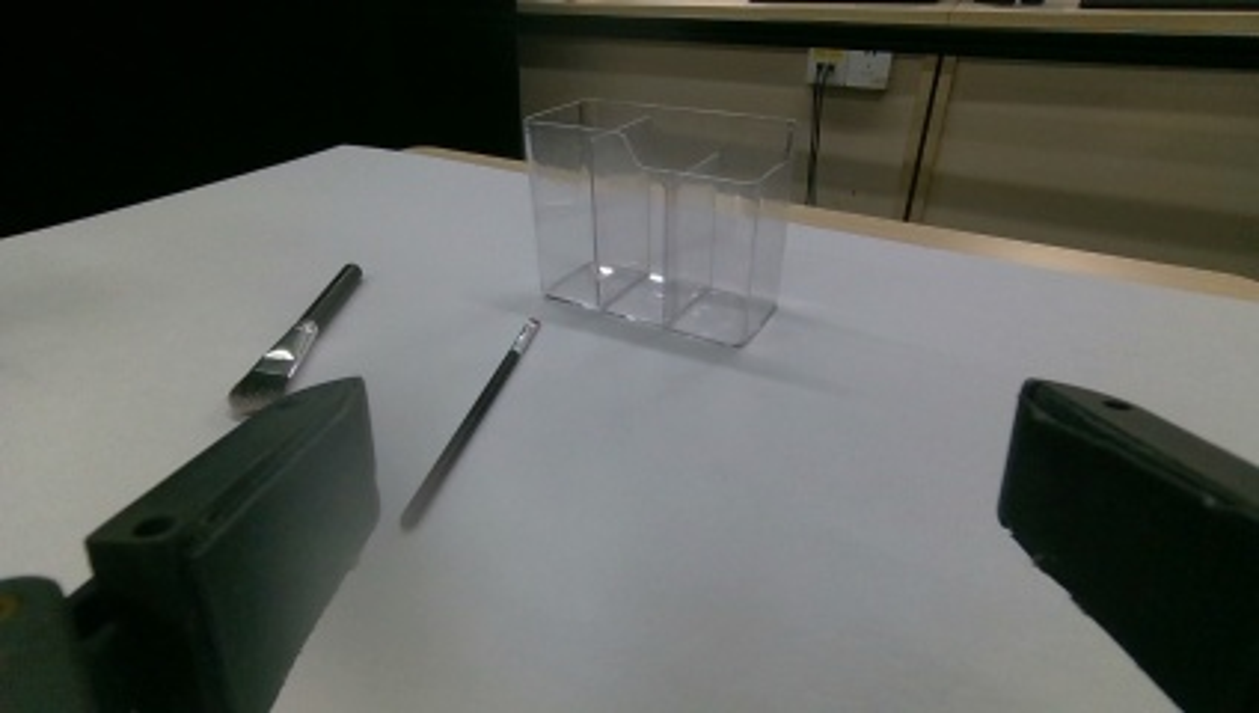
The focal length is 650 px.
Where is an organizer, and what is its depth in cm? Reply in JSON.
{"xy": [657, 179], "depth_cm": 29.7}
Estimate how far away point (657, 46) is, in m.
1.54
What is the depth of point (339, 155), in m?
0.65
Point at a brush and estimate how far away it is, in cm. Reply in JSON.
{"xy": [265, 384], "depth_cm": 29.1}
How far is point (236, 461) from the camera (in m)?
0.07
